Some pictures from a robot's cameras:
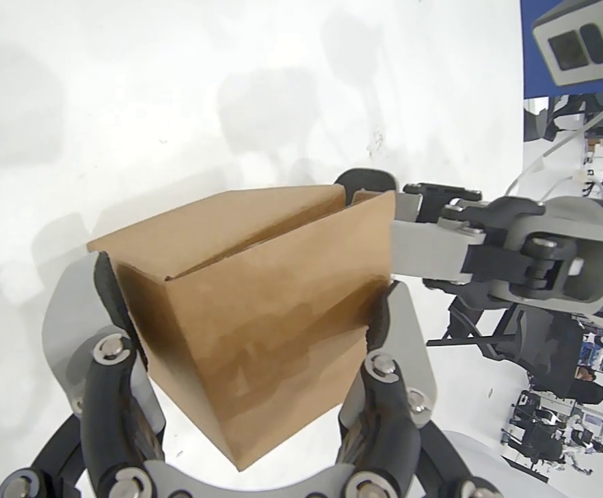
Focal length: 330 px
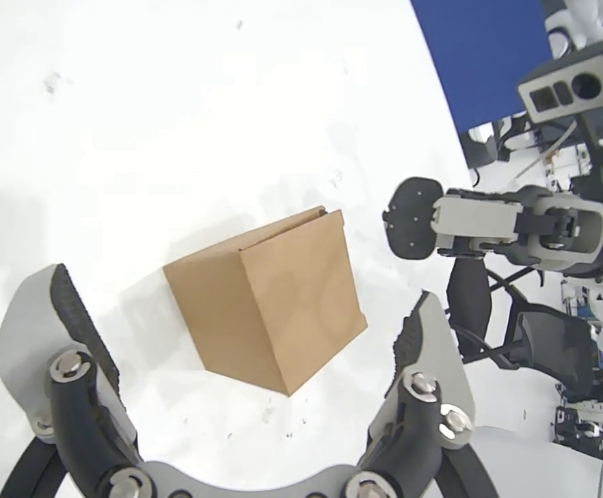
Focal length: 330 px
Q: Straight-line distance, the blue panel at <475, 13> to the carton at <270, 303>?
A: 1.496 m
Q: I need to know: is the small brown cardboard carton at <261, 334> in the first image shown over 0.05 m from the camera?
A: Yes
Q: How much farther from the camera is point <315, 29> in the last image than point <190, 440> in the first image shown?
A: 0.184 m
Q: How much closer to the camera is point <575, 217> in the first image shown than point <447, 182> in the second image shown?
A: 0.458 m
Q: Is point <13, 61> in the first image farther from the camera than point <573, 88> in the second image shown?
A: No
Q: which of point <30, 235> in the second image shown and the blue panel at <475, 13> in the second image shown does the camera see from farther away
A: The blue panel at <475, 13> in the second image shown
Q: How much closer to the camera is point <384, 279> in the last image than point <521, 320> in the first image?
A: 0.814 m
